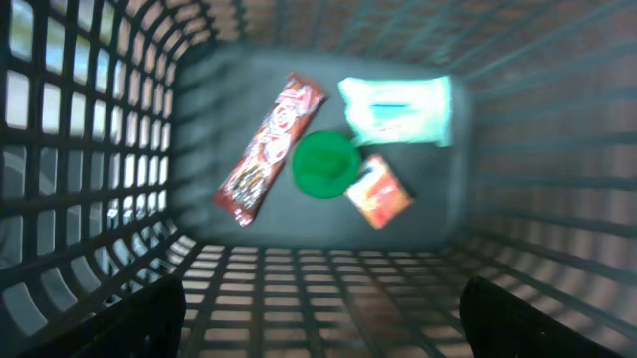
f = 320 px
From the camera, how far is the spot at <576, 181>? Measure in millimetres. 277 millimetres
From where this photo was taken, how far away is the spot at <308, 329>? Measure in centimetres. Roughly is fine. 22 centimetres
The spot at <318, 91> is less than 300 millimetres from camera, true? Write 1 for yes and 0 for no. 0
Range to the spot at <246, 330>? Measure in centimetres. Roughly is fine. 21 centimetres
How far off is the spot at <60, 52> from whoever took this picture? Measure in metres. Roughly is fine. 0.19 metres
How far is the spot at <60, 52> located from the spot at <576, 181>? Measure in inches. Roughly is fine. 15 inches
